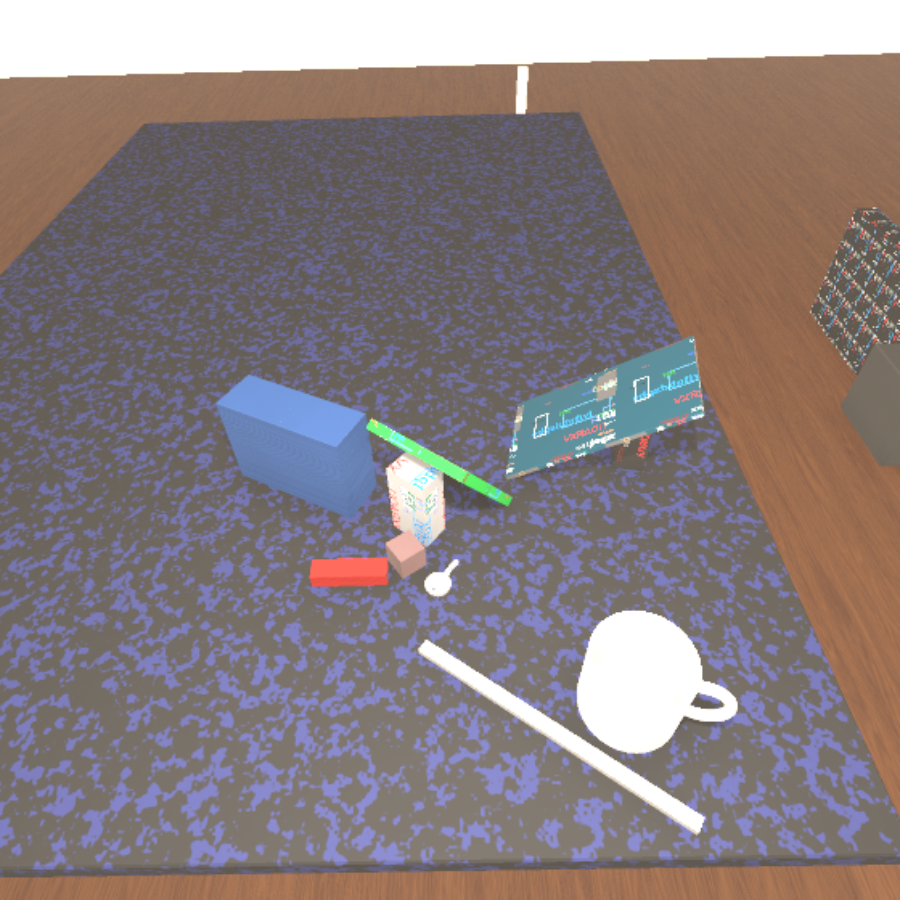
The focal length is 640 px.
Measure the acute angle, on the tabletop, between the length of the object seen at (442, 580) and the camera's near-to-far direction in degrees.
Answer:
about 28 deg
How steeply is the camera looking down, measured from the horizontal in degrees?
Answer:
about 45 deg
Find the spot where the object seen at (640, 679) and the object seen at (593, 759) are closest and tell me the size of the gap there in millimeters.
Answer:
about 11 mm
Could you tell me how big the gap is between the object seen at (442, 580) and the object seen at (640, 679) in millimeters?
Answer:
about 157 mm
